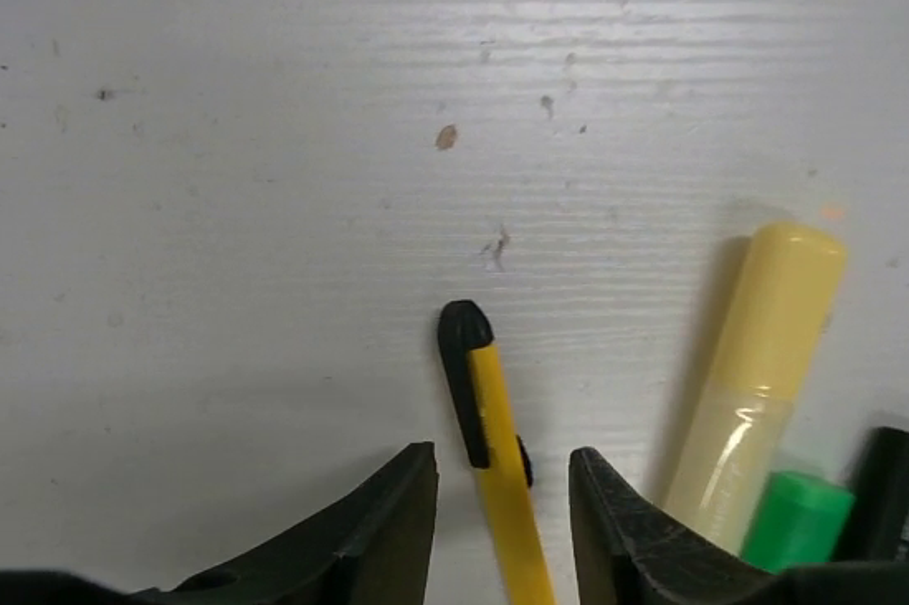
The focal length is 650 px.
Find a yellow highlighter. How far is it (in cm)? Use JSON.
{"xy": [499, 463], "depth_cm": 15.9}
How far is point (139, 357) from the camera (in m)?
0.14
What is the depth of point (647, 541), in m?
0.09
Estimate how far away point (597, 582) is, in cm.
9.7
